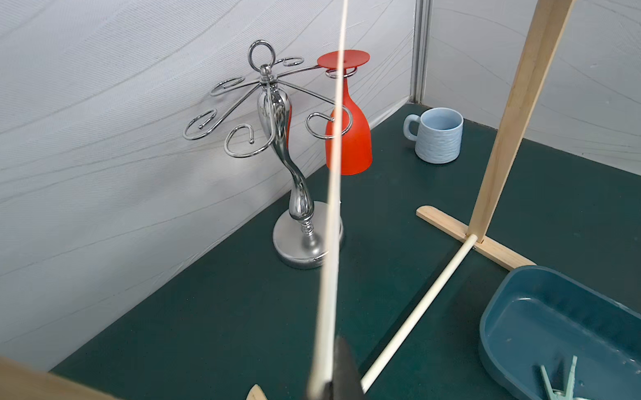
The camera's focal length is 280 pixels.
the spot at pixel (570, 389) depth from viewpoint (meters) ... 0.318
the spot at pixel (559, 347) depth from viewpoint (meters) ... 0.358
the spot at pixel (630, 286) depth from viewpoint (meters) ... 0.393
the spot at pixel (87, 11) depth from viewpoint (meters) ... 0.314
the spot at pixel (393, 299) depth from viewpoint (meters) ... 0.448
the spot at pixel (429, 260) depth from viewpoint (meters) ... 0.482
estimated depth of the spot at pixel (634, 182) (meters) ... 0.507
